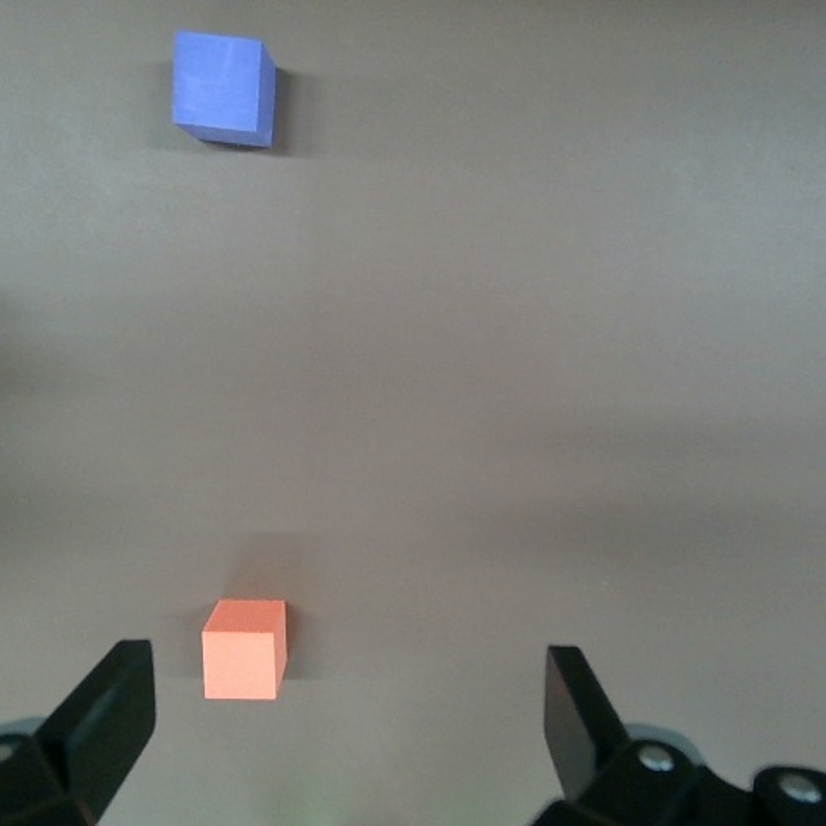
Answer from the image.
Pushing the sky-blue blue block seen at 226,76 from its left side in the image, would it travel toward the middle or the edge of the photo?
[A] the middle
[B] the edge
A
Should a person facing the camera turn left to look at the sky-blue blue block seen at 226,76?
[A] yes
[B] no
B
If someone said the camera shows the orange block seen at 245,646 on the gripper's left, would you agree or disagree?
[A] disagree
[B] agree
B
